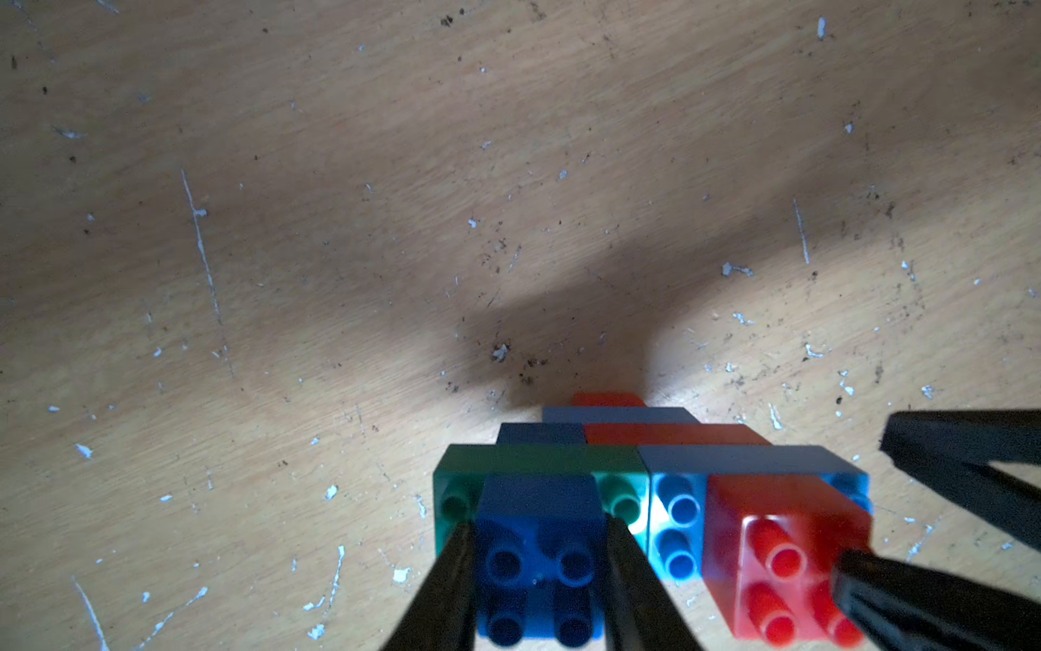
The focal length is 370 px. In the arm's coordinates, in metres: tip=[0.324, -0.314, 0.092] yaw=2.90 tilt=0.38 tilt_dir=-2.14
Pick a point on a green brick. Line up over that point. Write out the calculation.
Green brick: pixel (468, 464)
Where the gripper would land: (533, 536)
Offset right in the picture ~ -0.017 m
Offset up in the picture ~ 0.014 m
Picture right, in the arm's axes = (cos(yaw), sin(yaw)) = (cos(2.90), sin(2.90)) = (-0.971, 0.239)
Picture up, in the arm's axes = (-sin(yaw), cos(yaw)) = (-0.239, -0.971)
Move = offset right * picture right + offset up * picture up = -0.017 * (-0.971, 0.239) + 0.014 * (-0.239, -0.971) = (0.013, -0.018) m
Target = tip + move = (0.324, -0.314) + (0.013, -0.018) = (0.337, -0.332) m
Distance to move = sqrt(0.013**2 + (-0.018)**2) = 0.022 m
Lined up to begin with (within 0.02 m)? 0.022 >= 0.02, so no
